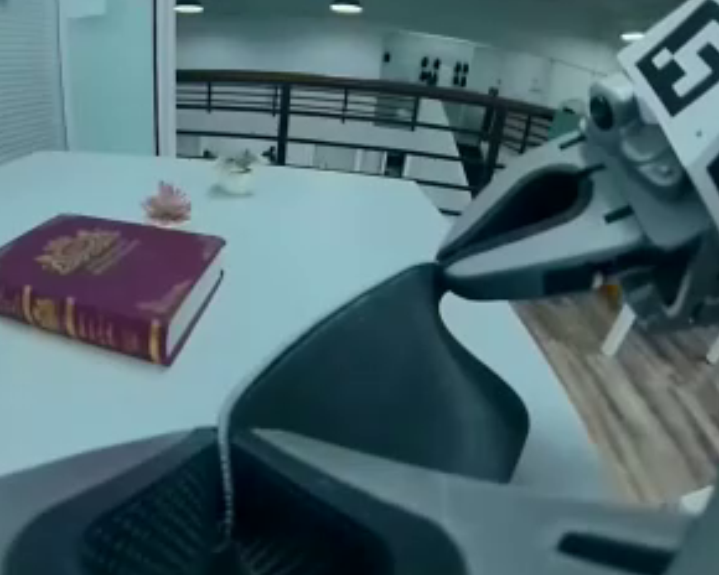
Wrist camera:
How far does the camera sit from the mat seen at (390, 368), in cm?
17.6
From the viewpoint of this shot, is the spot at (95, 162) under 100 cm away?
Yes.
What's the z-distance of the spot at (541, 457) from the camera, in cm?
27.5
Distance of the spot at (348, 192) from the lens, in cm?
73.5
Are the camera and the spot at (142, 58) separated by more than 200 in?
No.
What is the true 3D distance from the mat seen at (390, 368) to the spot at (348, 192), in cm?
60.2
